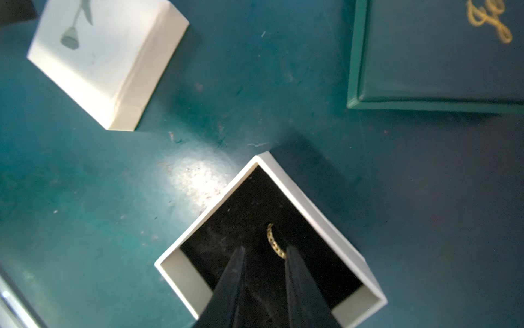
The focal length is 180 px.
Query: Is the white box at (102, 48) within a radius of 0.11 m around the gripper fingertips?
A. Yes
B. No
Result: B
